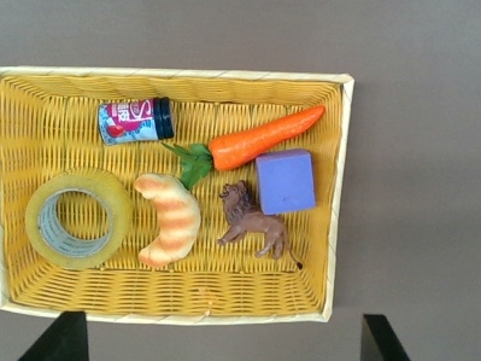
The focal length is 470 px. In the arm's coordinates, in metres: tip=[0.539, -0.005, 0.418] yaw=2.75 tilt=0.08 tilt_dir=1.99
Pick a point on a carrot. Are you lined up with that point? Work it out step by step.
Carrot: pixel (230, 150)
Going straight down, the gripper lands at: (229, 153)
Offset right in the picture ≈ 0.002 m
Offset up in the picture ≈ 0.003 m
Picture right, in the arm's axes = (cos(yaw), sin(yaw)) = (cos(2.75), sin(2.75)) = (-0.924, 0.382)
Picture up, in the arm's axes = (-sin(yaw), cos(yaw)) = (-0.382, -0.924)
Move = offset right × picture right + offset up × picture up = 0.002 × (-0.924, 0.382) + 0.003 × (-0.382, -0.924) = (-0.003, -0.002) m
Goal = tip + move = (0.539, -0.005) + (-0.003, -0.002) = (0.536, -0.007) m
Distance to move = √((-0.003)² + (-0.002)²) = 0.004 m
Lined up (within 0.02 m)? 0.004 < 0.02, so yes
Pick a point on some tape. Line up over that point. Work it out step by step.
Tape: pixel (72, 252)
Going straight down, the gripper lands at: (229, 153)
Offset right in the picture ≈ -0.184 m
Offset up in the picture ≈ -0.114 m
Picture right, in the arm's axes = (cos(yaw), sin(yaw)) = (cos(2.75), sin(2.75)) = (-0.924, 0.382)
Picture up, in the arm's axes = (-sin(yaw), cos(yaw)) = (-0.382, -0.924)
Move = offset right × picture right + offset up × picture up = -0.184 × (-0.924, 0.382) + (-0.114) × (-0.382, -0.924) = (0.214, 0.035) m
Goal = tip + move = (0.539, -0.005) + (0.214, 0.035) = (0.753, 0.030) m
Distance to move = √(0.214² + 0.035²) = 0.217 m
Lined up before moving (within 0.02 m)? 0.217 ≥ 0.02, so no
